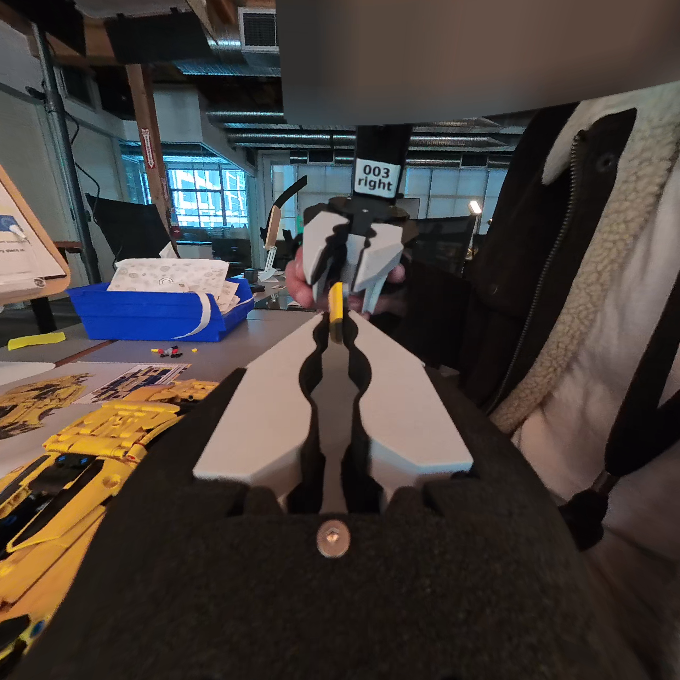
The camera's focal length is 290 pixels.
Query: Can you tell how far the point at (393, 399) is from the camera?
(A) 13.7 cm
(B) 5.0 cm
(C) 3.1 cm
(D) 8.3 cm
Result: D
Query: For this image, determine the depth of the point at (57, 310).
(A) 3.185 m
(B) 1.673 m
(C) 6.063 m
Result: A
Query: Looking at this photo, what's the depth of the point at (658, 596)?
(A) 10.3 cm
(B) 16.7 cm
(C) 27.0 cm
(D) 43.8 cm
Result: B
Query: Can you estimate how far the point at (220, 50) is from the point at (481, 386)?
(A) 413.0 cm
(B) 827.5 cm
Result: A
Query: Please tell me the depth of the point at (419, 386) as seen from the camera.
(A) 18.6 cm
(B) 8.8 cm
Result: B
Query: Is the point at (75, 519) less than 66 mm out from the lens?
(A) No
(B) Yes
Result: A
